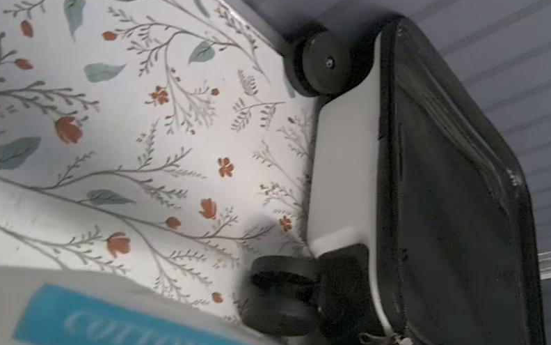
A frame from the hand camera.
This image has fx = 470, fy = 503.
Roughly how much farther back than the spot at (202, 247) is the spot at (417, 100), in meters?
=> Around 0.148 meters deeper.
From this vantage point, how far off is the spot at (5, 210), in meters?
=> That's 0.301 meters.
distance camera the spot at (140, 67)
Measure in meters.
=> 0.386 meters.
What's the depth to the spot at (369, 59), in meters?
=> Around 0.509 meters.
